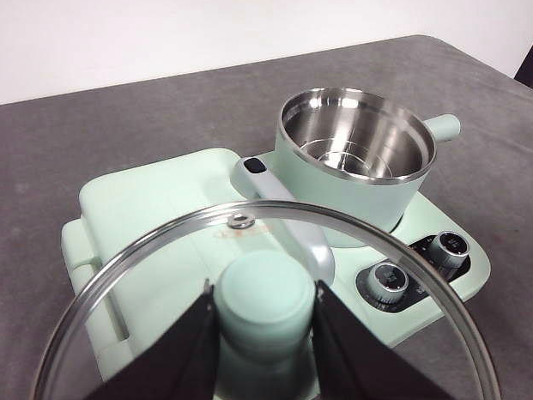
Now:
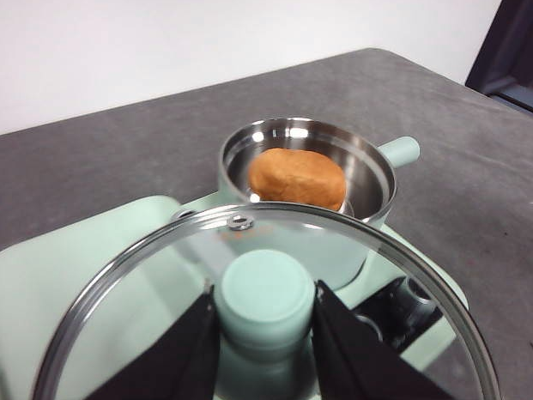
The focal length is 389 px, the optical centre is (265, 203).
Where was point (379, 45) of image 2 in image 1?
[429, 32]
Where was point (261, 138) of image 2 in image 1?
[316, 104]
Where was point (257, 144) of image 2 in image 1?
[313, 109]
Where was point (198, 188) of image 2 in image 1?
[250, 151]
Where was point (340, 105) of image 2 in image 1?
[385, 87]
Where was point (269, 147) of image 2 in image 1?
[322, 113]
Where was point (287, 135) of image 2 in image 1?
[339, 104]
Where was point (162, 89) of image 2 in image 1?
[220, 61]
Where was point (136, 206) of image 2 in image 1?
[203, 155]
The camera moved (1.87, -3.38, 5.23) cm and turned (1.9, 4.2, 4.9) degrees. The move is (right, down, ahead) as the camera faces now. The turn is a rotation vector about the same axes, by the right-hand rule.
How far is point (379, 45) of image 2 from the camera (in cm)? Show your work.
In image 1: (429, 32)
Lens distortion: small
Corrected for the turn = (429, 32) rotated by (-1.9, -4.2, -4.9) degrees = (380, 40)
Shift in y = 40 - 45 = -5 px, too small to triangulate
Depth by eye ≈ 98.5 cm
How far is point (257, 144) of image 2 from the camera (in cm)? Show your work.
In image 1: (313, 109)
Lens distortion: small
Corrected for the turn = (313, 109) rotated by (-1.9, -4.2, -4.9) degrees = (277, 121)
Shift in y = 121 - 144 = -23 px
Pixels from centre = 121 - 203 = -82 px
Depth = (focal length * move down - pixels from centre * move ahead) / shift = (389 * (-3.38) - (-82) * 5.23) / (-23) = (-1314.82 - (-428.86)) / (-23) = -885.96 / (-23) = 38.5 cm
